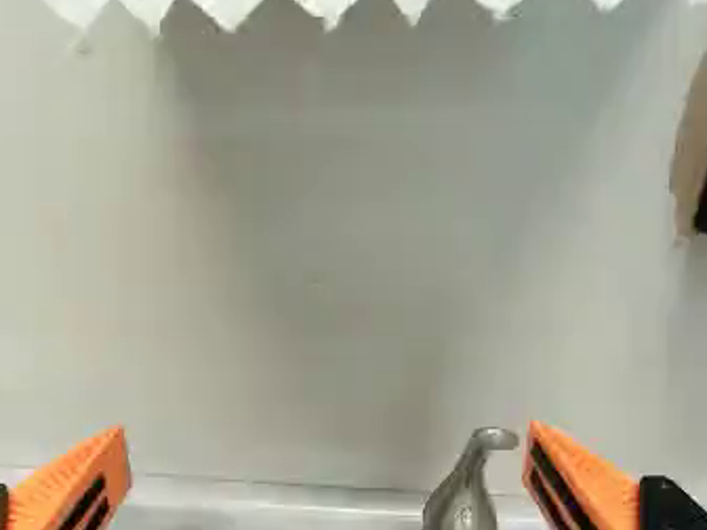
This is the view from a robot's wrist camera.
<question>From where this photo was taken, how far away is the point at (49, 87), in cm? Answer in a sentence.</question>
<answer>The distance from the camera to the point at (49, 87) comes out to 33.2 centimetres.</answer>
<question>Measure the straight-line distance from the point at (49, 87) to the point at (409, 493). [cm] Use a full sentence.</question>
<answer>From the point at (49, 87) to the point at (409, 493) it is 42.2 centimetres.</answer>
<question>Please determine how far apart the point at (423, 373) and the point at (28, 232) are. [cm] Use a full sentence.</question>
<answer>A string stretched from the point at (423, 373) to the point at (28, 232) would measure 32.1 centimetres.</answer>
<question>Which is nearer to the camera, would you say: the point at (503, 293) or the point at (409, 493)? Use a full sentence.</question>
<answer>Of the point at (409, 493) and the point at (503, 293), the one nearer the lens is the point at (503, 293).</answer>
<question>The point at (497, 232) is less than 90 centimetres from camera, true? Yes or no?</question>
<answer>yes</answer>
